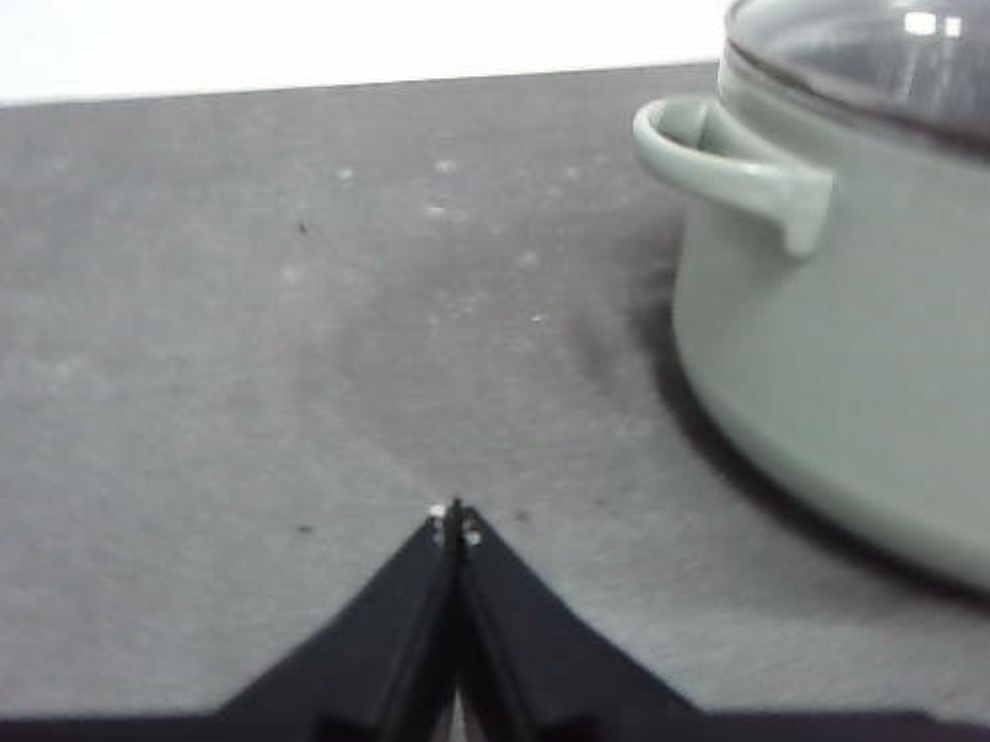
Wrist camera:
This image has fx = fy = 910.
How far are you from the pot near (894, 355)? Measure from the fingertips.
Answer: Estimated at 0.162 meters.
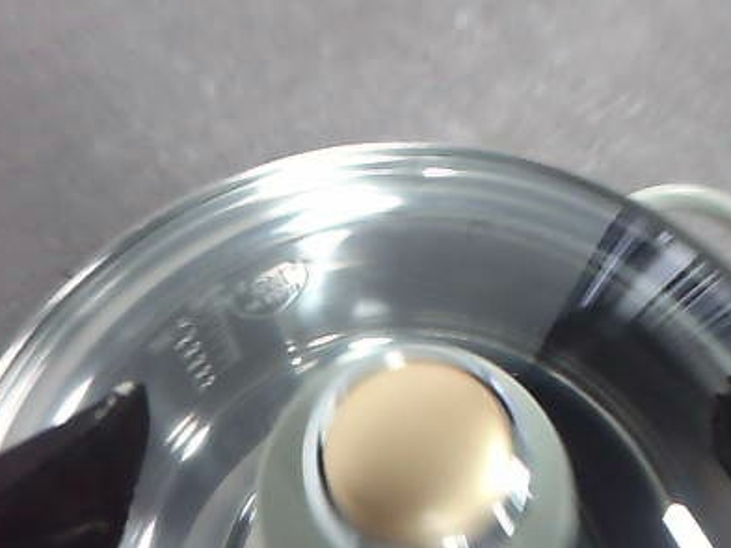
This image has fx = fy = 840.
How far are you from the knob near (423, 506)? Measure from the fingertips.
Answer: Estimated at 0.044 meters.
